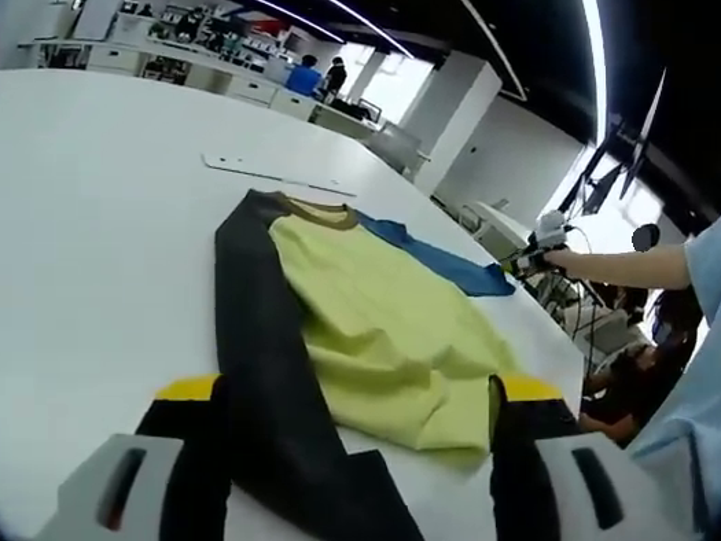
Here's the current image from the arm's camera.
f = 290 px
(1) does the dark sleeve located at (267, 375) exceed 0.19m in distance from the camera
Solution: No.
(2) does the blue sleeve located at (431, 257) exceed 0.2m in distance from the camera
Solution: Yes.
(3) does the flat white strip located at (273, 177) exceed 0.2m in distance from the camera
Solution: Yes.
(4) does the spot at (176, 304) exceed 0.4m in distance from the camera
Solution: No.
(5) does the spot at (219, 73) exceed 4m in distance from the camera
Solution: No.
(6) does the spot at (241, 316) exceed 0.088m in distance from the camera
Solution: Yes.
